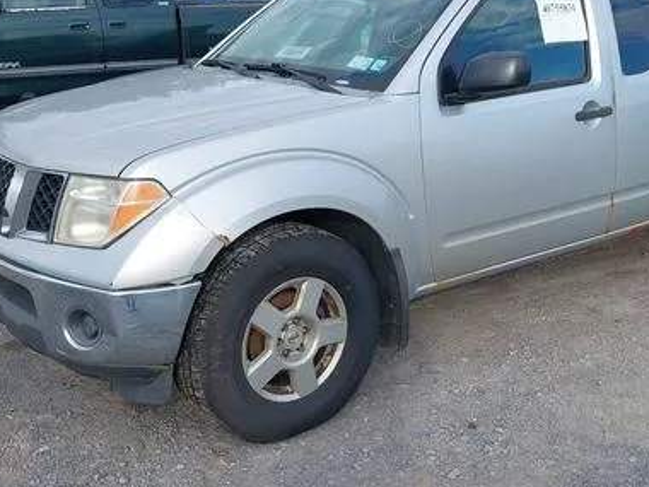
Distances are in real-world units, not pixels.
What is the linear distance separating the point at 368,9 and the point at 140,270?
1.78m

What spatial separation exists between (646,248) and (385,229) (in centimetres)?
289

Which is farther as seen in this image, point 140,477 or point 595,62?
point 595,62

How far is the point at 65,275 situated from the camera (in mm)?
3007

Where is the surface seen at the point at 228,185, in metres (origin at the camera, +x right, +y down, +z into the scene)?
(-0.32, -0.20, 3.05)

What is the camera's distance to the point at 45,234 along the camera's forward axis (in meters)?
3.13

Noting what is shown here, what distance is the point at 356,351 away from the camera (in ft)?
11.4

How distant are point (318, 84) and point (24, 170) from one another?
1.18 meters

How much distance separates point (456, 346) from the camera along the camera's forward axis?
4248 mm

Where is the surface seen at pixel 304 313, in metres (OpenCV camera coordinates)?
(-0.07, 0.25, 3.30)

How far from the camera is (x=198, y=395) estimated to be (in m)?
3.18

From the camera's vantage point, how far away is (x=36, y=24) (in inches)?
293

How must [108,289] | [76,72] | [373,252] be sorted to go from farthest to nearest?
[76,72] → [373,252] → [108,289]

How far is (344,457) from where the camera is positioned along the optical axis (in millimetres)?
3321

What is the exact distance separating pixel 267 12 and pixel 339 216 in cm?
167

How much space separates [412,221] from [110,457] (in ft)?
4.63

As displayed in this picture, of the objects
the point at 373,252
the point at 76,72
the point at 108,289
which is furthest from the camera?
the point at 76,72

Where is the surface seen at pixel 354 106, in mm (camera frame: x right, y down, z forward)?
(114, -520, 3422)

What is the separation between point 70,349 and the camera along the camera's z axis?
121 inches

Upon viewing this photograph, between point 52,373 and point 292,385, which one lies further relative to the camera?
point 52,373

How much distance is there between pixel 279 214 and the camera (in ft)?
10.4

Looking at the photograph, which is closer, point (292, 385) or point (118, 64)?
point (292, 385)

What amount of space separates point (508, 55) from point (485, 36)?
0.34 meters
